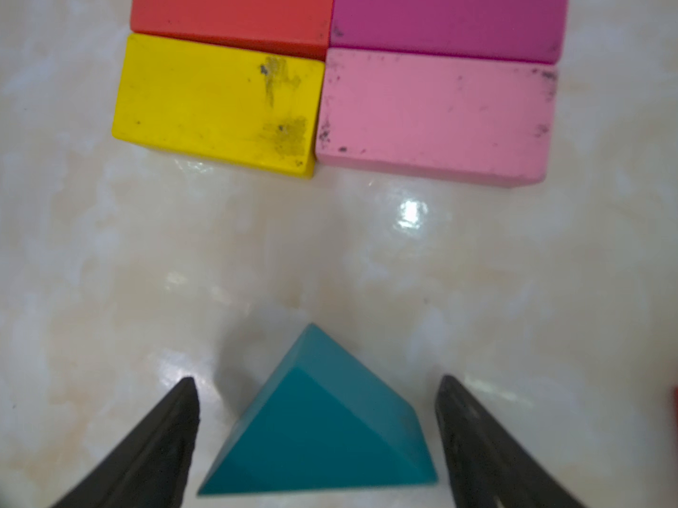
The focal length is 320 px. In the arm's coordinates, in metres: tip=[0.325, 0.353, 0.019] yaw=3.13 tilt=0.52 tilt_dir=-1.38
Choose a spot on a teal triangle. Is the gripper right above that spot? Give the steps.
Teal triangle: pixel (316, 428)
Where the gripper would land: (318, 400)
Gap right in the image ~ 0.002 m
Gap up in the image ~ 0.006 m (as if seen from straight overhead; perspective puts the point's pixel below the landing spot)
Image right, in the arm's axes = (cos(yaw), sin(yaw)) = (cos(3.13), sin(3.13)) = (-1.000, 0.012)
Image up, in the arm's axes = (-sin(yaw), cos(yaw)) = (-0.012, -1.000)
Move = gap right * image right + gap up * image up = 0.002 * (-1.000, 0.012) + 0.006 * (-0.012, -1.000) = (-0.002, -0.006) m
Goal = tip + move = (0.325, 0.353) + (-0.002, -0.006) = (0.323, 0.347) m
Length of the move = sqrt((-0.002)**2 + (-0.006)**2) = 0.006 m
Lined up (within 0.02 m)? 0.006 < 0.02, so yes
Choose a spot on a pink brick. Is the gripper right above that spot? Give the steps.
Pink brick: pixel (433, 119)
Where the gripper would land: (318, 400)
Gap right in the image ~ 0.031 m
Gap up in the image ~ 0.075 m
Image right, in the arm's axes = (cos(yaw), sin(yaw)) = (cos(3.13), sin(3.13)) = (-1.000, 0.012)
Image up, in the arm's axes = (-sin(yaw), cos(yaw)) = (-0.012, -1.000)
Move = gap right * image right + gap up * image up = 0.031 * (-1.000, 0.012) + 0.075 * (-0.012, -1.000) = (-0.032, -0.075) m
Goal = tip + move = (0.325, 0.353) + (-0.032, -0.075) = (0.293, 0.278) m
Length of the move = sqrt((-0.032)**2 + (-0.075)**2) = 0.082 m
Lined up (within 0.02 m)? 0.082 >= 0.02, so no
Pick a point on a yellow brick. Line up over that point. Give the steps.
Yellow brick: pixel (217, 103)
Where the gripper would land: (318, 400)
Gap right in the image ~ -0.029 m
Gap up in the image ~ 0.081 m
Image right, in the arm's axes = (cos(yaw), sin(yaw)) = (cos(3.13), sin(3.13)) = (-1.000, 0.012)
Image up, in the arm's axes = (-sin(yaw), cos(yaw)) = (-0.012, -1.000)
Move = gap right * image right + gap up * image up = -0.029 * (-1.000, 0.012) + 0.081 * (-0.012, -1.000) = (0.028, -0.081) m
Goal = tip + move = (0.325, 0.353) + (0.028, -0.081) = (0.353, 0.272) m
Length of the move = sqrt(0.028**2 + (-0.081)**2) = 0.086 m
Lined up to begin with (within 0.02 m)? 0.086 >= 0.02, so no
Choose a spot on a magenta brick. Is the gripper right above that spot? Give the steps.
Magenta brick: pixel (447, 0)
Where the gripper would land: (318, 400)
Gap right in the image ~ 0.035 m
Gap up in the image ~ 0.105 m
Image right, in the arm's axes = (cos(yaw), sin(yaw)) = (cos(3.13), sin(3.13)) = (-1.000, 0.012)
Image up, in the arm's axes = (-sin(yaw), cos(yaw)) = (-0.012, -1.000)
Move = gap right * image right + gap up * image up = 0.035 * (-1.000, 0.012) + 0.105 * (-0.012, -1.000) = (-0.036, -0.105) m
Goal = tip + move = (0.325, 0.353) + (-0.036, -0.105) = (0.289, 0.248) m
Length of the move = sqrt((-0.036)**2 + (-0.105)**2) = 0.111 m
Lined up (within 0.02 m)? 0.111 >= 0.02, so no
